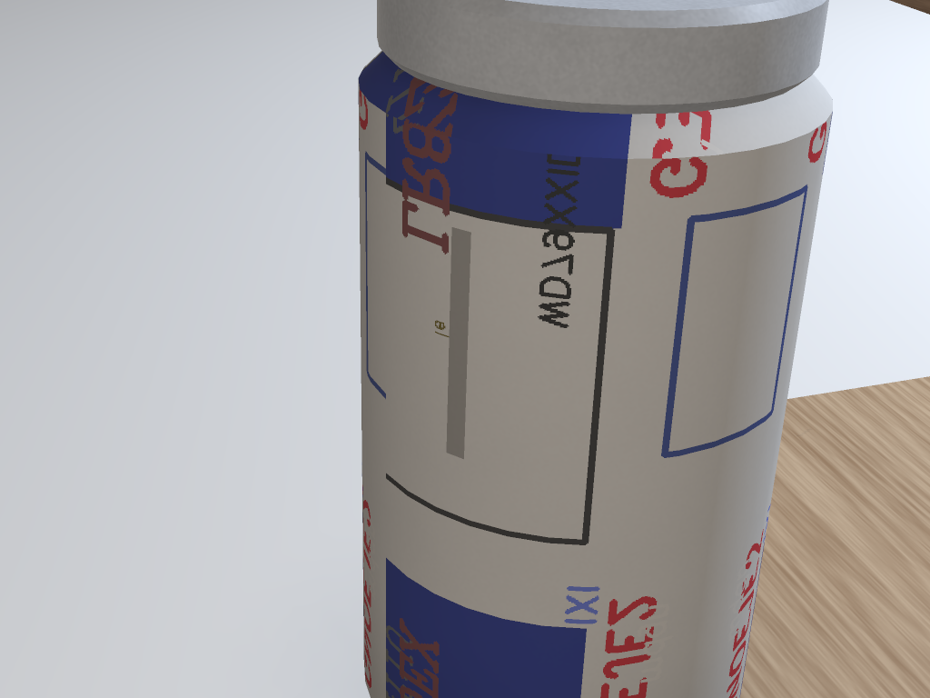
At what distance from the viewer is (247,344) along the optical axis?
0.425m

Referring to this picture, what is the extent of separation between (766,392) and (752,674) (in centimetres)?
9.3

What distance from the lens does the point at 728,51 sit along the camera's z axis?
188mm

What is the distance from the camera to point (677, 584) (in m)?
0.227

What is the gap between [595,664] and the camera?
0.230 meters

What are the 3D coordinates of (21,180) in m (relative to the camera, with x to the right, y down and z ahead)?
(-0.189, -0.072, 0.556)

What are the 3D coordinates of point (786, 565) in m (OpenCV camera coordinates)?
(0.080, 0.054, 0.323)

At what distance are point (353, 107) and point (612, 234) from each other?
489mm

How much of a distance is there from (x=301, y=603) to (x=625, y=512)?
116 millimetres

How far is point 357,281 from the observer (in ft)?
1.549

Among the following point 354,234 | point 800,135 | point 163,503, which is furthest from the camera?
point 354,234

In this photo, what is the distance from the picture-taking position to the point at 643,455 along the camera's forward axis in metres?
0.211

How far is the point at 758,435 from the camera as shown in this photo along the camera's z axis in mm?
225

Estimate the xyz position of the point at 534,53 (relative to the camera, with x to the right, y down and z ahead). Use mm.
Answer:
(10, -42, 186)

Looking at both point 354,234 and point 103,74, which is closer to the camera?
point 354,234

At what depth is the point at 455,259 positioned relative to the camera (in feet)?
0.665

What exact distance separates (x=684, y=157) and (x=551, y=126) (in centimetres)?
2.0

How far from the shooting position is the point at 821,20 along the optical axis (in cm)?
20.2

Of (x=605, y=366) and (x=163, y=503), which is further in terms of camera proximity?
(x=163, y=503)

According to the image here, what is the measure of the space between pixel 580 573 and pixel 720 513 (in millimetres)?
27

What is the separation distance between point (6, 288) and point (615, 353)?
12.44 inches

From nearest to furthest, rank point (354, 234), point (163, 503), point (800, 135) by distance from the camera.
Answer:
point (800, 135) → point (163, 503) → point (354, 234)

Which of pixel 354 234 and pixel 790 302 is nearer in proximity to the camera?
pixel 790 302
